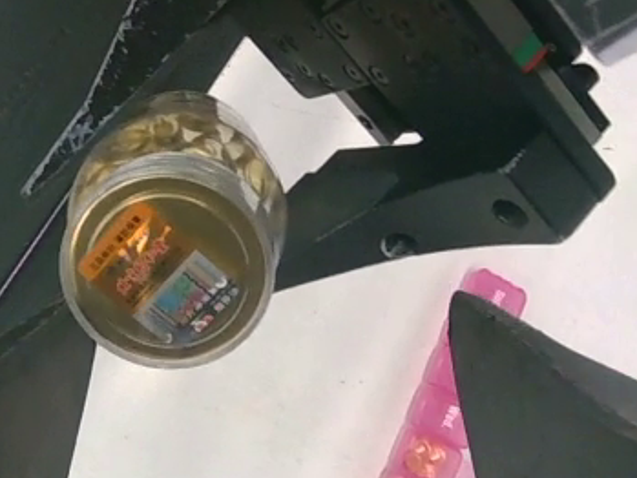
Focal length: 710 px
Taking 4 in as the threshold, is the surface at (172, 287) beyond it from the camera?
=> yes
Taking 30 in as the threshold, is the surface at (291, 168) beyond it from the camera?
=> no
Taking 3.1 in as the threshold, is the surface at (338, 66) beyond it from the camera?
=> yes
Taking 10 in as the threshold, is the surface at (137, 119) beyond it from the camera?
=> no
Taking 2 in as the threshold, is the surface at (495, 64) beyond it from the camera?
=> yes
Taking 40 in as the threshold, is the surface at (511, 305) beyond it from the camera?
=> no
